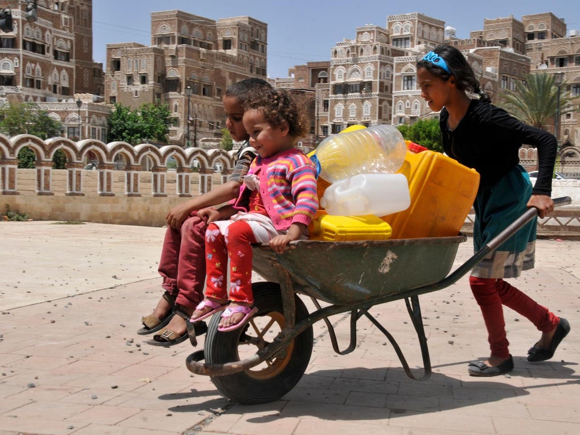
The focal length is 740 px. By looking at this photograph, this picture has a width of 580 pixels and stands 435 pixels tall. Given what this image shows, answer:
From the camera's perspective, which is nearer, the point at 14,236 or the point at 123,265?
the point at 123,265

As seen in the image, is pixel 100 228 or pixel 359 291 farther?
pixel 100 228

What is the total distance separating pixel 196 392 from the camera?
3981mm

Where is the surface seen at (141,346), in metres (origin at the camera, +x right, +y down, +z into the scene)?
(-1.02, 0.89, 5.08)

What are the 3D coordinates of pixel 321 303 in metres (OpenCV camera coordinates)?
(0.33, 0.89, 7.64)

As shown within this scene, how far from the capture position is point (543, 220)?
19.9 meters

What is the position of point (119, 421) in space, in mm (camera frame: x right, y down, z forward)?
(-778, 931, 3388)

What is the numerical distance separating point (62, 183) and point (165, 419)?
19.2m

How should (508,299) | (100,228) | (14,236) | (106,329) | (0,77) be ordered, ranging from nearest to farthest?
1. (508,299)
2. (106,329)
3. (14,236)
4. (100,228)
5. (0,77)

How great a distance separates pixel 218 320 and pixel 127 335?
7.13 feet

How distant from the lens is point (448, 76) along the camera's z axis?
429cm

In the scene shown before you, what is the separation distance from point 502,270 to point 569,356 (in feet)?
3.97

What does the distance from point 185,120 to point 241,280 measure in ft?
256

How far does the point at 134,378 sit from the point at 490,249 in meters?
2.11

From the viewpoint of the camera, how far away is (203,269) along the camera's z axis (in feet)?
12.3

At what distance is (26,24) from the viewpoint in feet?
220

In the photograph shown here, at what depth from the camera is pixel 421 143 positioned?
5753cm

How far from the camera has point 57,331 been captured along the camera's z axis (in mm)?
5540

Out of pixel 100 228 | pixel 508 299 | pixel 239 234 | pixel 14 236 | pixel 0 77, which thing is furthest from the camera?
pixel 0 77

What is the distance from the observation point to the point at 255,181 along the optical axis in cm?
365

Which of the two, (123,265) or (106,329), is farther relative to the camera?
(123,265)

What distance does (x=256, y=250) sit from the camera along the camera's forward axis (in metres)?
3.49

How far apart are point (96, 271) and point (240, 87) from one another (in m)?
6.05
